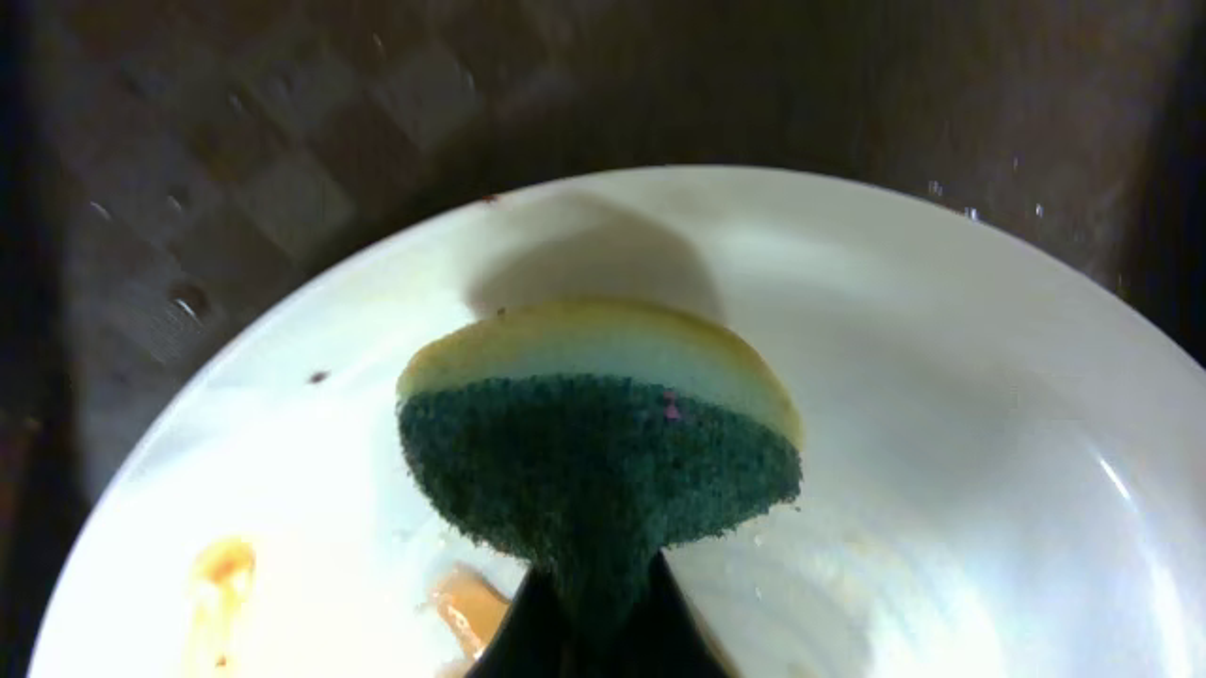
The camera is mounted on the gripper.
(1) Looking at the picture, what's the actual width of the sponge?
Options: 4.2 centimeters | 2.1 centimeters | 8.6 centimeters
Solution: 4.2 centimeters
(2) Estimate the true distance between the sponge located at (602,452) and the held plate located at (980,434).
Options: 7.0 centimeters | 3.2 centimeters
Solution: 7.0 centimeters
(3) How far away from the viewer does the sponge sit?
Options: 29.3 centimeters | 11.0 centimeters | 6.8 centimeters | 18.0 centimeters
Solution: 6.8 centimeters
